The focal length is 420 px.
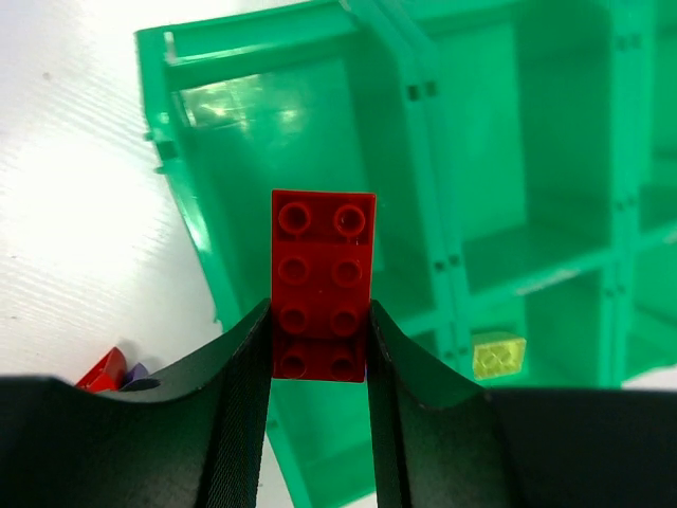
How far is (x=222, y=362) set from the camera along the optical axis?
8.8 centimetres

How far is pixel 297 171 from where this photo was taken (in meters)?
0.264

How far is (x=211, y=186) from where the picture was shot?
0.822 ft

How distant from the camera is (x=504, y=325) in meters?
0.356

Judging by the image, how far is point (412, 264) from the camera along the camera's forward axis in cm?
24.3

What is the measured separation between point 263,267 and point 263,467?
0.580 ft

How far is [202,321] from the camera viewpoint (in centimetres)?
28.3

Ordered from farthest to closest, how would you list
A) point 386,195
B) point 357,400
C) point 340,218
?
point 357,400
point 386,195
point 340,218

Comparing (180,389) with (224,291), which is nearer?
(180,389)

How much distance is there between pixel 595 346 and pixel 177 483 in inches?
12.22

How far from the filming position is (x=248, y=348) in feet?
0.328

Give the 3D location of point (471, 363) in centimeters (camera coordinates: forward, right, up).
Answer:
(25.6, 8.3, -6.6)

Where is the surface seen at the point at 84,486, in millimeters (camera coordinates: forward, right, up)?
(42, -26, -24)

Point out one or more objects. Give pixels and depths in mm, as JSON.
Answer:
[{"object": "red two-by-four lego", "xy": [323, 282], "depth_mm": 131}]

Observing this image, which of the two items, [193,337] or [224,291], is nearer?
[224,291]

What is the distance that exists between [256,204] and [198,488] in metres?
0.207

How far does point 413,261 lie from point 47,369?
9.56 inches

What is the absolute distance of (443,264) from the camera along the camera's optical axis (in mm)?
221
